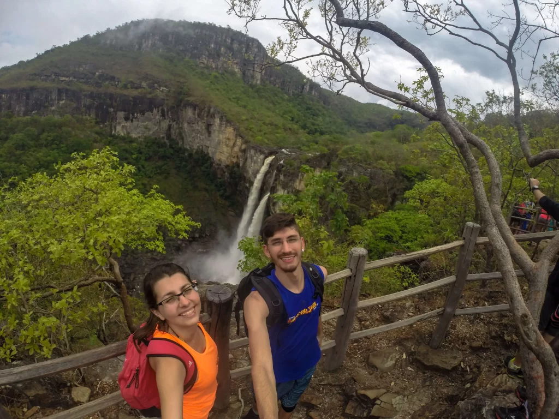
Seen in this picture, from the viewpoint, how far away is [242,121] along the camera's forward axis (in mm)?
34656

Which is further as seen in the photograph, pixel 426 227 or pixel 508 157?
pixel 426 227

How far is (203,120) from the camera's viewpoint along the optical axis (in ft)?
126

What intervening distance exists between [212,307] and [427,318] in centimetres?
260

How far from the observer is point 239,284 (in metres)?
1.81

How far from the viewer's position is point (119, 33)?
7738 centimetres

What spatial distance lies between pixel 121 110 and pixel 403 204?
134ft

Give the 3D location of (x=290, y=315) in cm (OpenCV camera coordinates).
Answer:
(6, 57, 178)

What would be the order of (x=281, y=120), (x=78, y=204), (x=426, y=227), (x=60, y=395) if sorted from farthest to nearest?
(x=281, y=120) → (x=426, y=227) → (x=78, y=204) → (x=60, y=395)

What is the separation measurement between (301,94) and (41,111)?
3935cm

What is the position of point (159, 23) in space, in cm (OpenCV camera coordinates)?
(-2871, -4453, 7950)

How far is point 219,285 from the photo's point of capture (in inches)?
97.7

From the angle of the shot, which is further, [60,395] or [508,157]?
[508,157]

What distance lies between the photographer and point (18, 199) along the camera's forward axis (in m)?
5.69

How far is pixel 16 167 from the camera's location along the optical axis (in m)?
25.5

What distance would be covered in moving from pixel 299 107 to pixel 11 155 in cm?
3868

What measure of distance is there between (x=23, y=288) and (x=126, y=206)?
4.96 feet

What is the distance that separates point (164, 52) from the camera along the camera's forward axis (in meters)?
68.5

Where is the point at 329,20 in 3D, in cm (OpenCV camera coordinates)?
(51, -192, 338)

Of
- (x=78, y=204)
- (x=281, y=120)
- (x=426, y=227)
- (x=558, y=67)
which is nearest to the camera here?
(x=78, y=204)

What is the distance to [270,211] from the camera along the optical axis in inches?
905

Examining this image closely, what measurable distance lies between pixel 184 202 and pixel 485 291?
3352 cm

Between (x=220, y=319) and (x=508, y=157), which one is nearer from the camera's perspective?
(x=220, y=319)
